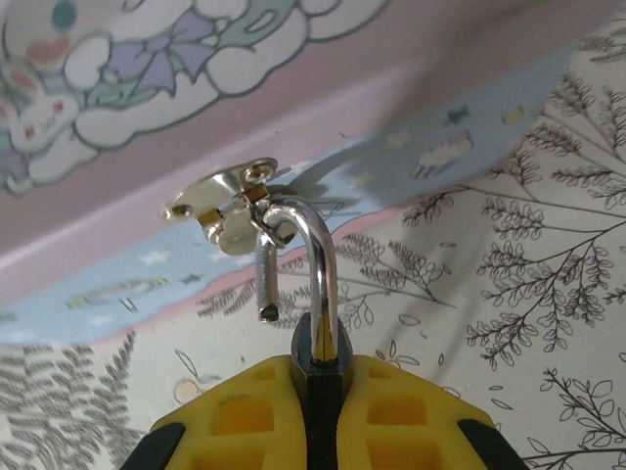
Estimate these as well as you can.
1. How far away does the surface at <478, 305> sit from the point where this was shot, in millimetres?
~117 millimetres
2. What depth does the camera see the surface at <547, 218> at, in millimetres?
~121 millimetres
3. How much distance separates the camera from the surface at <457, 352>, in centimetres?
~11.4 centimetres
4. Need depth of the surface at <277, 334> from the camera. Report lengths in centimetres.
~12.4 centimetres
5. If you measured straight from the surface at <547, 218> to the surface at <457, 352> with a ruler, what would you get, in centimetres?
~5.2 centimetres
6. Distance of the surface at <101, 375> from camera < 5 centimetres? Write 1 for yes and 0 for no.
0
